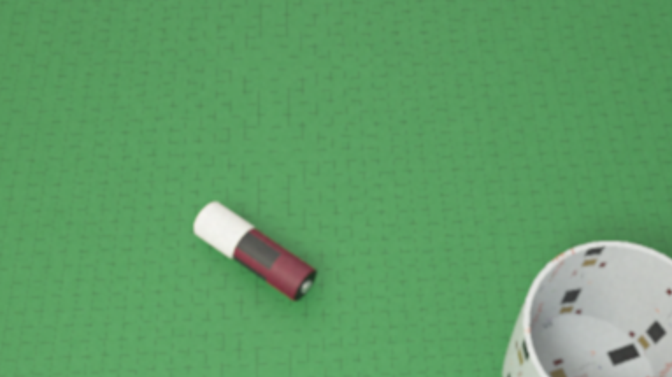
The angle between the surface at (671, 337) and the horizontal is 88°.
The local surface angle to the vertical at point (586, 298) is 3°.
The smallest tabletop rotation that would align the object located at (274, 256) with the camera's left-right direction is 37°.
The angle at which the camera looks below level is 59°.
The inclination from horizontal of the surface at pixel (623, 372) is 0°.
